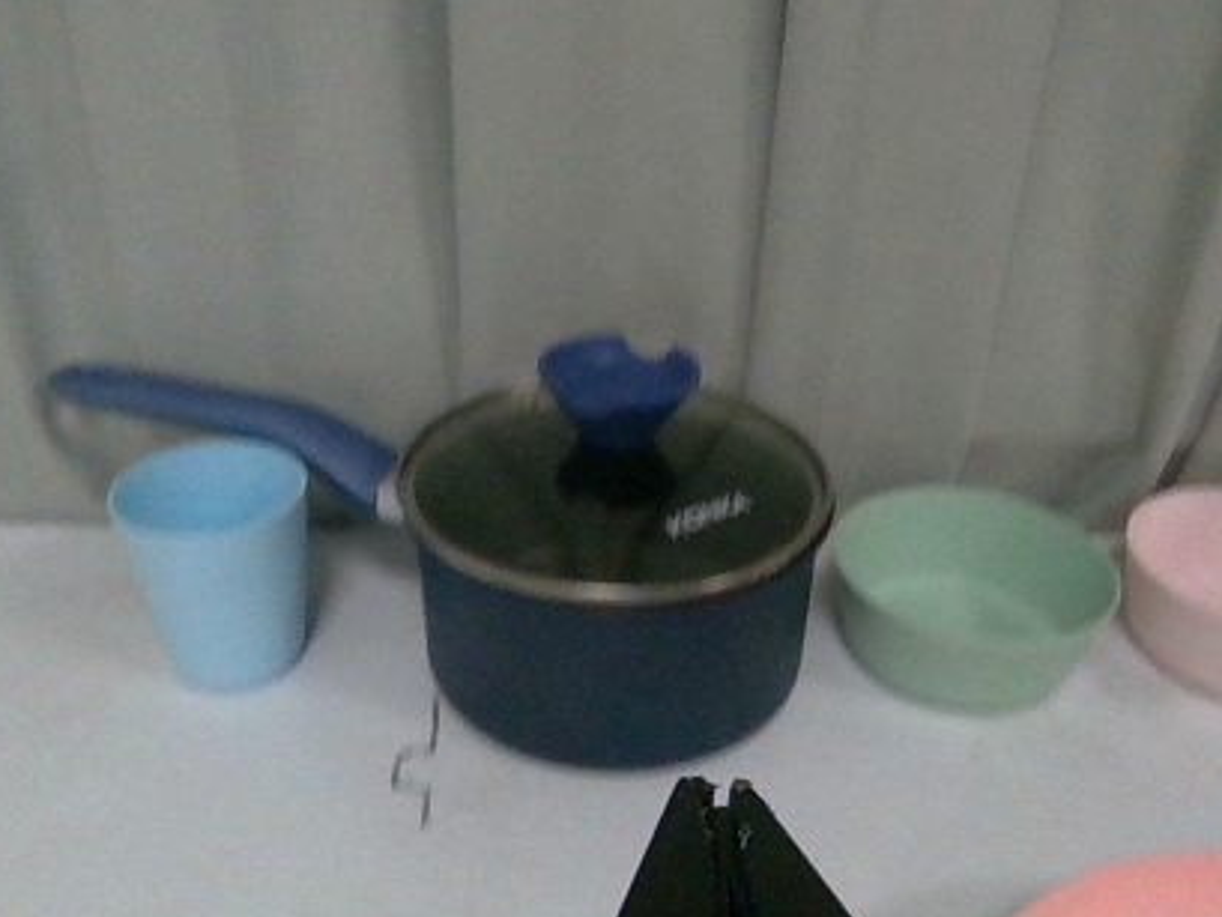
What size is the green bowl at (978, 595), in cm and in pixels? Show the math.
Real size ≈ 11.6 cm
Edge pixels: (838, 600), (1115, 600)
Apparent size = 1115 − 838 = 277 px
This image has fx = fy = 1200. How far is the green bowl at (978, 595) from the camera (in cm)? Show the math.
Distance = focal length × real size ÷ apparent size = 1200 × 11.6 ÷ 277 = 50.3 cm
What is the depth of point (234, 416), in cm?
50.6
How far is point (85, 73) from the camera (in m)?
0.444
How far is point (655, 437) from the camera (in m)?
0.478
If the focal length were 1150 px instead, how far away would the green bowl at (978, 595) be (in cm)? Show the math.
Distance = focal length × real size ÷ apparent size = 1150 × 11.6 ÷ 277 = 48.2 cm
